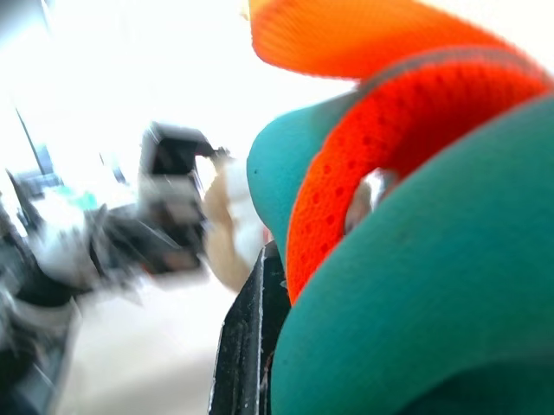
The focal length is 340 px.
(1) How far is point (170, 152) beyond point (538, 115) as seen from the camera?
[A] 0.327 m
[B] 0.182 m
[C] 0.101 m
Solution: [B]
(2) Give the 3D distance separating point (234, 383) and point (386, 370).
Solution: 0.028 m
(3) How far does point (69, 250) lie from the point of view of this shot?
[A] 0.460 m
[B] 0.278 m
Solution: [B]
(4) Camera distance of point (507, 60)?
[A] 0.036 m
[B] 0.053 m
Solution: [B]
(5) At what distance from the camera does point (386, 370) appear?
[A] 0.045 m
[B] 0.085 m
[C] 0.161 m
[D] 0.023 m
Solution: [A]
(6) Report the depth value at point (486, 320).
[A] 0.042 m
[B] 0.022 m
Solution: [A]
(7) If I'm looking through this camera, how far away is point (234, 383)?
[A] 0.060 m
[B] 0.016 m
[C] 0.031 m
Solution: [A]
